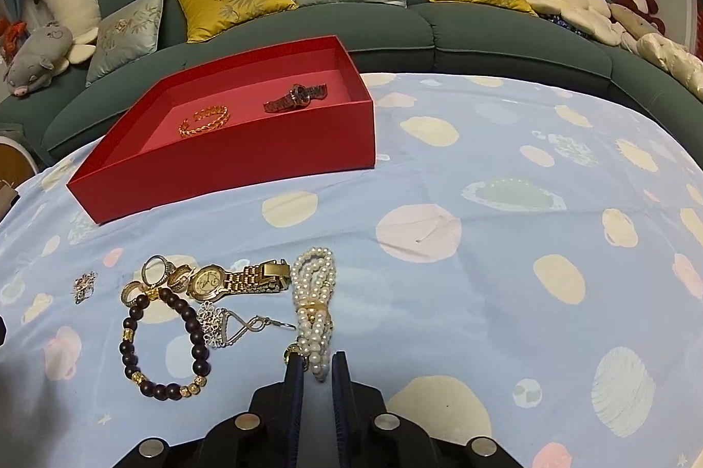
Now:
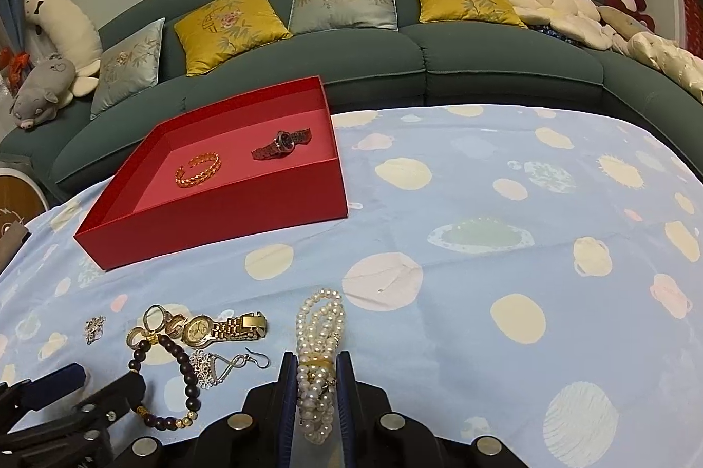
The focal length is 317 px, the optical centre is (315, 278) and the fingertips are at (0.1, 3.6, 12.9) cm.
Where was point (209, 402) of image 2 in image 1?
[220, 366]
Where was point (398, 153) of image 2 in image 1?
[422, 112]
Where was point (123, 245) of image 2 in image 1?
[121, 194]
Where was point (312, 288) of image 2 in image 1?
[338, 236]
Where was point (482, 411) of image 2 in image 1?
[533, 373]
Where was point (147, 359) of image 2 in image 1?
[145, 317]
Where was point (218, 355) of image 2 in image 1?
[232, 311]
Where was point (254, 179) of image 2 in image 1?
[274, 118]
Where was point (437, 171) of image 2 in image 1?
[464, 132]
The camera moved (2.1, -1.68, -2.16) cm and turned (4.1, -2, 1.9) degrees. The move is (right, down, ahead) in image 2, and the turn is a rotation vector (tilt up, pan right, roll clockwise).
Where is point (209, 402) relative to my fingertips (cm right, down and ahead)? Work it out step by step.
Match in image 1: (220, 366)
Lens distortion: too large to triangulate
Depth ~ 15.6 cm
Right of the camera ~ -5.8 cm
Down from the camera ~ 6.7 cm
From the fingertips = (right, down, depth) - fingertips = (-5.8, 6.7, 15.6) - (0.1, 3.6, 12.9) = (-5.9, 3.1, 2.7) cm
Between the fingers? no
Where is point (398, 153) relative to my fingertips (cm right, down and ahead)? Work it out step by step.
Match in image 1: (422, 112)
Lens distortion: too large to triangulate
Depth ~ 26.6 cm
Right of the camera ~ 7.6 cm
Down from the camera ~ -11.4 cm
From the fingertips = (right, down, depth) - fingertips = (7.6, -11.4, 26.6) - (0.1, 3.6, 12.9) = (7.5, -15.0, 13.7) cm
Between the fingers? no
